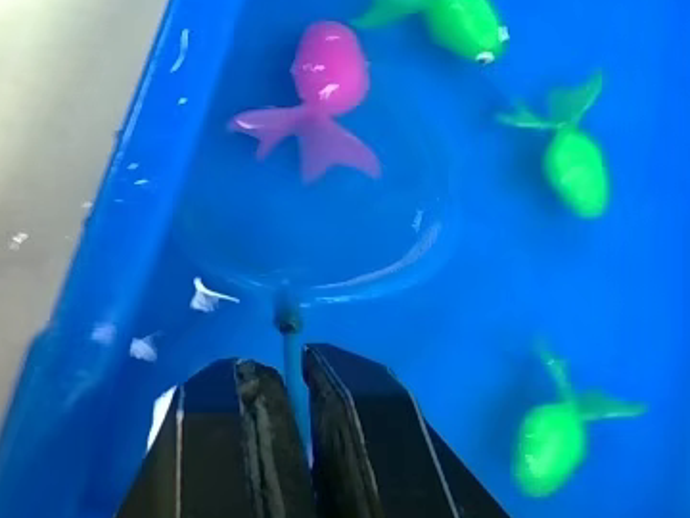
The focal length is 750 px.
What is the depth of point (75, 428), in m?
0.10
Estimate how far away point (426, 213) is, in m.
0.16
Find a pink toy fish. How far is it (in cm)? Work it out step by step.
Location: (330, 70)
Endpoints: (240, 113), (362, 98)
Size in pixels = √((362 - 240)² + (113 - 98)²) = 123 px
Actual size ≈ 2.6 cm
Depth = focal length × actual size / size in pixels = 750 × 2.6 / 123 = 15.9 cm
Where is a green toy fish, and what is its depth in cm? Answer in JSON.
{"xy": [551, 446], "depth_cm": 14.8}
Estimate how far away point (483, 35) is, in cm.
16.9
